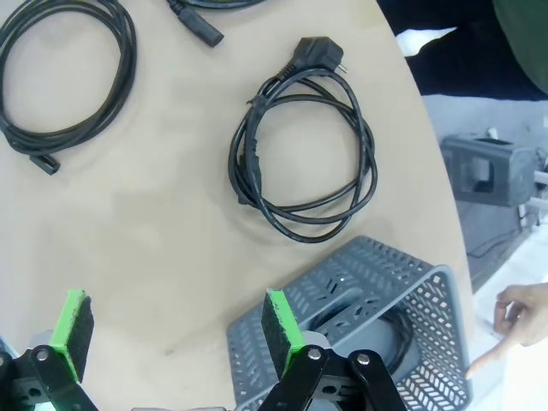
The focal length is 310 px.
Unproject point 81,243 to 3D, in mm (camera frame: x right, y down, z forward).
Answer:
(-247, 37, 360)

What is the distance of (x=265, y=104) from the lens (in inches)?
11.18

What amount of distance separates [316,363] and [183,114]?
0.936 ft

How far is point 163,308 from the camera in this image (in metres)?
0.357

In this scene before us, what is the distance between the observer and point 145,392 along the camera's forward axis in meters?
0.394

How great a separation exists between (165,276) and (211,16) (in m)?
0.295

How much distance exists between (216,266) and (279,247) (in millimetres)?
74

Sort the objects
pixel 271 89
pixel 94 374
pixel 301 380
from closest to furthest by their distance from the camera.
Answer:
1. pixel 301 380
2. pixel 271 89
3. pixel 94 374

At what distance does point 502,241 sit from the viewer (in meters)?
1.414

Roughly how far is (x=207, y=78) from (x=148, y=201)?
149mm

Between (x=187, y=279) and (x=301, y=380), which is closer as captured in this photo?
(x=301, y=380)

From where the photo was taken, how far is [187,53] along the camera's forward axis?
293 millimetres

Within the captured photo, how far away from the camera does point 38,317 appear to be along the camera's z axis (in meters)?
0.339

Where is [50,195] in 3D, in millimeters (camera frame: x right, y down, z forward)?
(-300, -27, 355)

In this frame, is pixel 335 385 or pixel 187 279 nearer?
pixel 335 385

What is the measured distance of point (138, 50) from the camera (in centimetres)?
30.1

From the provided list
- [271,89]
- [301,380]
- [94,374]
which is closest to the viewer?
[301,380]

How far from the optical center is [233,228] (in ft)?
1.048

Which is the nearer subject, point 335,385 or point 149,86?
point 335,385

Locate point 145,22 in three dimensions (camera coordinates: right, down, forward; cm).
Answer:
(-14.2, -22.2, 29.3)

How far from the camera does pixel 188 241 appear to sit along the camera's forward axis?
1.088ft

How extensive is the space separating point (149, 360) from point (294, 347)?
1.207 feet
